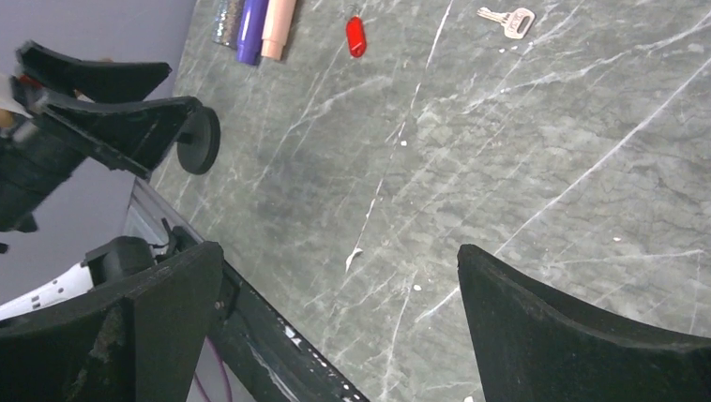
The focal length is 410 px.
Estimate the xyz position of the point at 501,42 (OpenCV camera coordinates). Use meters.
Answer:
(0.127, -0.138, 0.354)

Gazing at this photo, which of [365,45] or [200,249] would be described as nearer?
[200,249]

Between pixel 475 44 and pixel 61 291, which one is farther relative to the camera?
pixel 61 291

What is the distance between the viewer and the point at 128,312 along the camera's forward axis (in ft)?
0.289

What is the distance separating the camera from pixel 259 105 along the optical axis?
567 millimetres

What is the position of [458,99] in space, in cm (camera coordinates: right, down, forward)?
(9.5, -9.4, 37.7)

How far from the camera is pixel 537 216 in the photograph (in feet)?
1.072

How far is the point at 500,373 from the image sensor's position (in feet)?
0.349

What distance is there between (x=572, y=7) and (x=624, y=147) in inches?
4.70

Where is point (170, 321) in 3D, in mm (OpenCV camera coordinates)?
(-49, 32, 107)

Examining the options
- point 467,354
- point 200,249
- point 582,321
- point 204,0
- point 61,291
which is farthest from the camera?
point 204,0

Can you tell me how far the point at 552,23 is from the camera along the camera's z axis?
0.328m

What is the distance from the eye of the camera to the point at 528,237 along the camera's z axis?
33.0 cm

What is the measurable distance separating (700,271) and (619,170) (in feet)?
0.267

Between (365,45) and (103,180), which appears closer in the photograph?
(365,45)

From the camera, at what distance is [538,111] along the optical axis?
0.331m

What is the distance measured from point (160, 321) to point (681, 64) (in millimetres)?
343

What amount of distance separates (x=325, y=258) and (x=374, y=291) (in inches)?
3.08

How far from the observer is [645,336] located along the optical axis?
0.220ft

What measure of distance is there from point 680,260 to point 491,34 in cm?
22.9

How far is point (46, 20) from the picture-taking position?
1.973 ft

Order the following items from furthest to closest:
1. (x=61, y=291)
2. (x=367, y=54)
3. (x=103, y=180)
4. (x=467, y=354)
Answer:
(x=103, y=180)
(x=61, y=291)
(x=367, y=54)
(x=467, y=354)

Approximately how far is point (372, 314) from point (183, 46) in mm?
619
